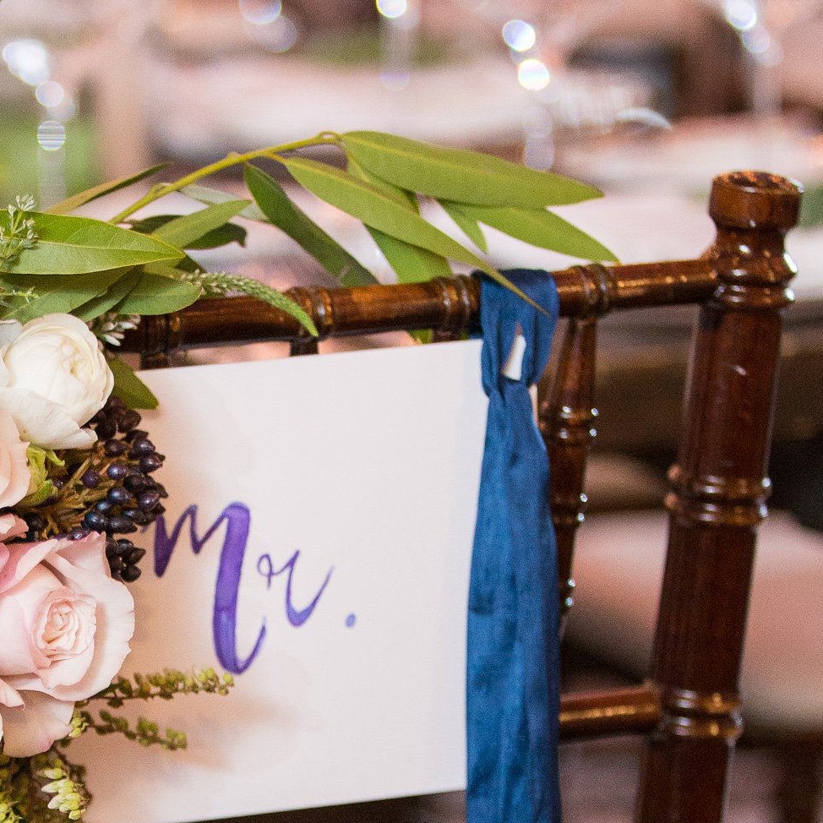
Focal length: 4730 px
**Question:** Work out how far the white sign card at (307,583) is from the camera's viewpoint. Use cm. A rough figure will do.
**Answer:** 150 centimetres

